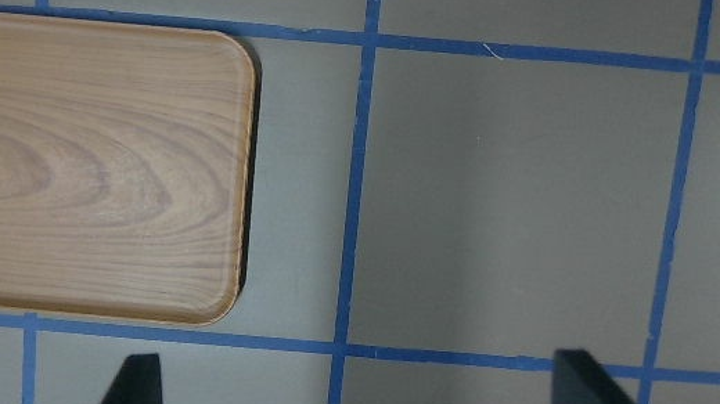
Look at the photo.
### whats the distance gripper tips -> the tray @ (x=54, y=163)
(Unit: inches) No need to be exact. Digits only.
15

